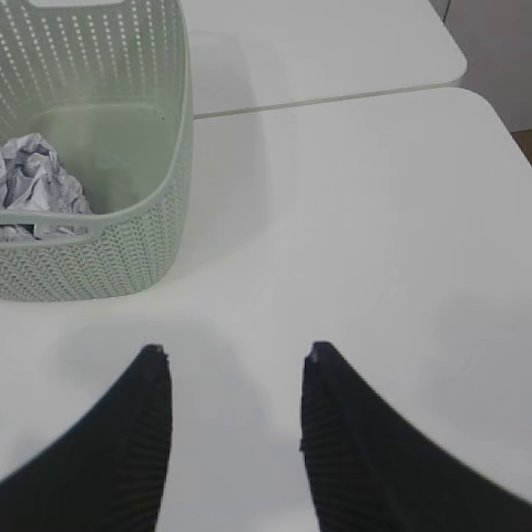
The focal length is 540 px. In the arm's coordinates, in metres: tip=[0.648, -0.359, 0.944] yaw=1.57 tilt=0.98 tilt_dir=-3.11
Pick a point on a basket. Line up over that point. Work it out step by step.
Basket: pixel (94, 78)
Going straight down, the gripper lands at: (243, 480)
Error right in the picture ≈ -0.108 m
Error up in the picture ≈ 0.285 m
Picture right, in the arm's axes = (cos(yaw), sin(yaw)) = (cos(1.57), sin(1.57)) = (0.001, 1.000)
Picture up, in the arm's axes = (-sin(yaw), cos(yaw)) = (-1.000, 0.001)
Move = error right * picture right + error up * picture up = -0.108 * (0.001, 1.000) + 0.285 * (-1.000, 0.001) = (-0.285, -0.108) m
Target = tip + move = (0.648, -0.359) + (-0.285, -0.108) = (0.363, -0.467) m
Distance to move = sqrt((-0.285)^2 + (-0.108)^2) = 0.305 m
Already lined up (within 0.02 m)? 0.305 >= 0.02, so no
